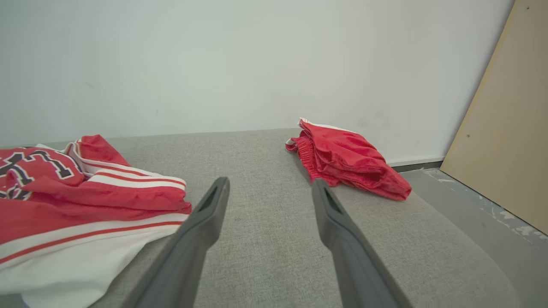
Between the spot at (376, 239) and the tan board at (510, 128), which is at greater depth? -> The tan board at (510, 128) is the more distant one.
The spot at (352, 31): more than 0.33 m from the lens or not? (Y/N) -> Y.
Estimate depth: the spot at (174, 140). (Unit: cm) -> 41.0 cm.
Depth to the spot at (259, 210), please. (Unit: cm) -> The spot at (259, 210) sits about 25.5 cm away.
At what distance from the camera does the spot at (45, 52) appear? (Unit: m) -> 0.490 m, roughly.
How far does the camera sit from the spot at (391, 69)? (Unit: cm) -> Close to 73.4 cm.
